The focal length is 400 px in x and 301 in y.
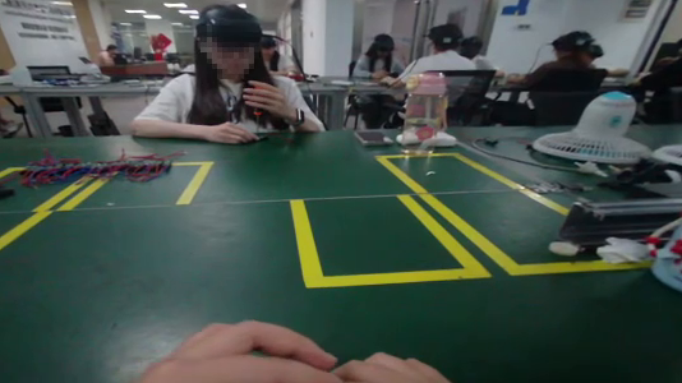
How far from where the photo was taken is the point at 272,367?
0.518ft

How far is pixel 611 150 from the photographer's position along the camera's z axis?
2.933 ft

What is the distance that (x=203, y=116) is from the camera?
1.205 metres

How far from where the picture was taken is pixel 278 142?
3.623 feet

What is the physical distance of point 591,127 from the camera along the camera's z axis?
0.891 m

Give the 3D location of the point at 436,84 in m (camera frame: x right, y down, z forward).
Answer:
(0.187, -0.284, 0.848)

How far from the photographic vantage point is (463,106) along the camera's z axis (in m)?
2.666

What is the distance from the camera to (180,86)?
1242 mm

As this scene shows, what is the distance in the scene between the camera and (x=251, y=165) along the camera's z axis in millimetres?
1026

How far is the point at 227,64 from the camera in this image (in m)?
1.218
